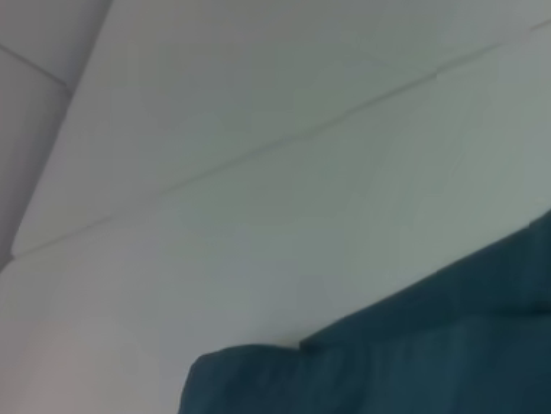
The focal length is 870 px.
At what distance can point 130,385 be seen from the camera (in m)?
0.57

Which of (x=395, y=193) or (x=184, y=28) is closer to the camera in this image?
(x=395, y=193)

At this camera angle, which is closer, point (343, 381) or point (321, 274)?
point (343, 381)

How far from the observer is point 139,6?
95.9 cm

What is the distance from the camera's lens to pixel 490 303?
0.34m

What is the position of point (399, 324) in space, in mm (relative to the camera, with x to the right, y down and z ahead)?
(55, 52, 386)

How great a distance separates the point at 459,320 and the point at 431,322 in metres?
0.02

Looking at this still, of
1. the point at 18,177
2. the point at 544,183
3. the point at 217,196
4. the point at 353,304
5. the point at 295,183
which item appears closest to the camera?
the point at 544,183

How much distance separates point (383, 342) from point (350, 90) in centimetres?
18.8

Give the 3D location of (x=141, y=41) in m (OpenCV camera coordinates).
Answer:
(-0.135, -0.167, 0.902)

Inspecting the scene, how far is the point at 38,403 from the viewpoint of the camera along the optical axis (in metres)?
0.68

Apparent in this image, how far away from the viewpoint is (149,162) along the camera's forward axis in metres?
0.73

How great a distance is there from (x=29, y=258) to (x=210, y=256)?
34.7 centimetres

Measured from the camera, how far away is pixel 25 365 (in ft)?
2.41

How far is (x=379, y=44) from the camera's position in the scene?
0.52m

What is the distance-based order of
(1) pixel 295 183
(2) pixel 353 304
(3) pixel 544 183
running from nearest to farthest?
(3) pixel 544 183, (2) pixel 353 304, (1) pixel 295 183

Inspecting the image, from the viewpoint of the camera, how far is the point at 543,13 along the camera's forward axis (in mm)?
412

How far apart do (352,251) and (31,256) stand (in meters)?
0.49

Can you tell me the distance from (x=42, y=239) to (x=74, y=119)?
16.1cm

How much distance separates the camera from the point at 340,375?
15.66 inches

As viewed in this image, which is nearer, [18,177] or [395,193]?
[395,193]

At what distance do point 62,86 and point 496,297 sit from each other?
780 mm

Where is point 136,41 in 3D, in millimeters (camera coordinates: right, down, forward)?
(-140, -169, 911)
